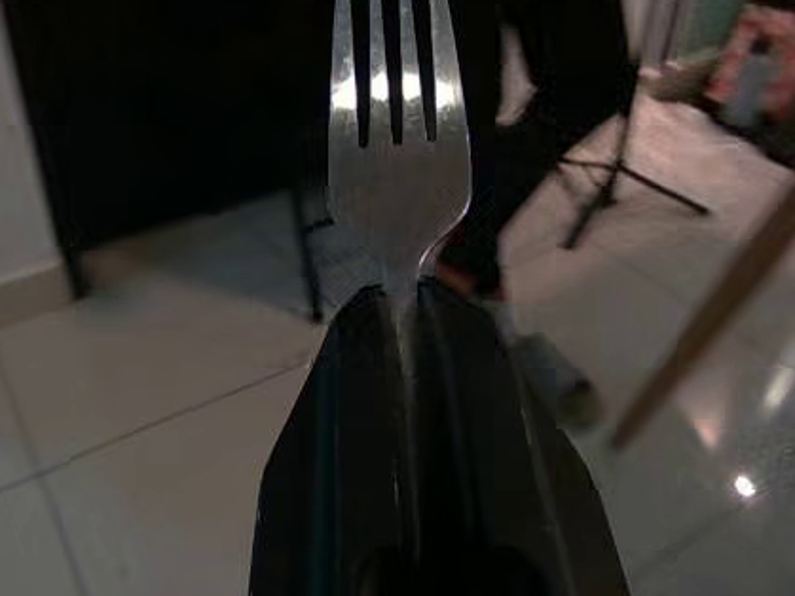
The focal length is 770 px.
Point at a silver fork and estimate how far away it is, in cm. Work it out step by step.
Location: (399, 196)
Edge pixels: (329, 138), (467, 138)
Apparent size = 467 - 329 = 138 px
Physical size ≈ 2.2 cm
Distance from the camera = focal length × physical size / apparent size = 770 × 2.2 / 138 = 12.3 cm
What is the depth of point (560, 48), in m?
0.982
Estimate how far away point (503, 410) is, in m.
0.076
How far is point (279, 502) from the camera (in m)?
0.070
